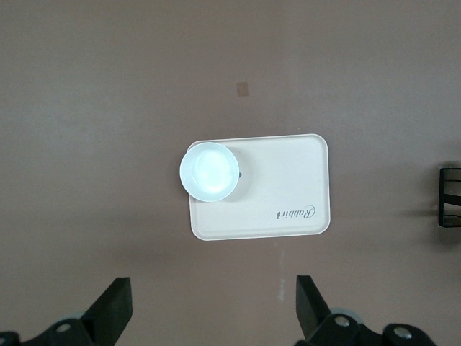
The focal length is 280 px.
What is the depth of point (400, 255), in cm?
62.1
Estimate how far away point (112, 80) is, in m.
0.604
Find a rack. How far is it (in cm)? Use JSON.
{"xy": [450, 198], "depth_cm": 58.4}
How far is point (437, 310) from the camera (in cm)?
62.6
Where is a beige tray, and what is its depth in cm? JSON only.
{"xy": [288, 181], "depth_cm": 61.2}
